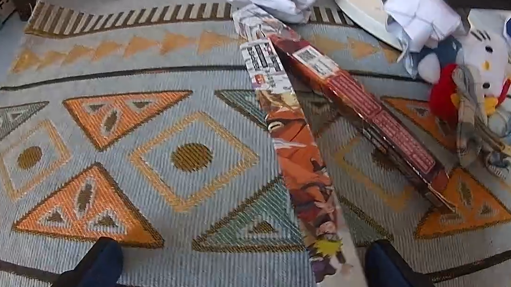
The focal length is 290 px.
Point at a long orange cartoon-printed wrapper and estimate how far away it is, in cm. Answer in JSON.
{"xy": [334, 260], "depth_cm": 8.5}
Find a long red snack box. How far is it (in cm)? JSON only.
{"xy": [318, 70], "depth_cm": 13.4}
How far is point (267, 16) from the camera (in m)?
0.156
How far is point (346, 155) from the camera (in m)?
0.127
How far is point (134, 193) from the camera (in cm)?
11.7
